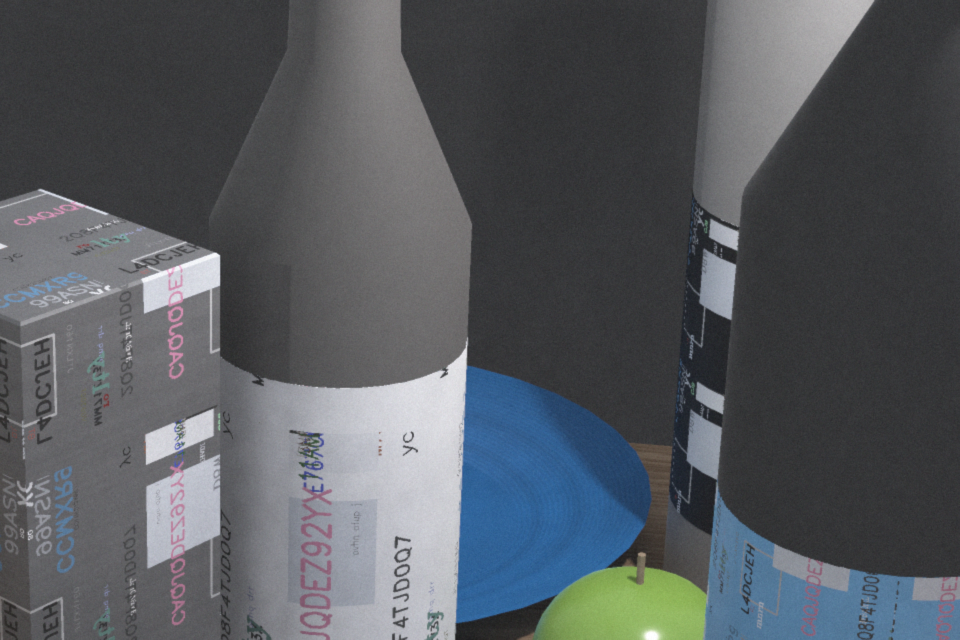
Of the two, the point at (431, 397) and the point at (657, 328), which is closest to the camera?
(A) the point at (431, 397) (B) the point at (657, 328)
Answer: (A)
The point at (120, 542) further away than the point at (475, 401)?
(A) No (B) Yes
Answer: (A)
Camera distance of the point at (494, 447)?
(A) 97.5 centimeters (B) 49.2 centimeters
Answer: (A)
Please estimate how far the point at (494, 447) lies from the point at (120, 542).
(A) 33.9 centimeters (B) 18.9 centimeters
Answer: (A)
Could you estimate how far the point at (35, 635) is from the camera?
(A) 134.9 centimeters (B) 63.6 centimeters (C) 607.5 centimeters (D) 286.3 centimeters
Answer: (B)
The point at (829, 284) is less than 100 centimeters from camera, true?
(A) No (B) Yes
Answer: (B)
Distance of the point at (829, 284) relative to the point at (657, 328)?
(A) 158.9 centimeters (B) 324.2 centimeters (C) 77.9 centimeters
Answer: (C)
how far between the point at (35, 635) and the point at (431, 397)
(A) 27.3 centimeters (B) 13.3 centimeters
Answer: (B)
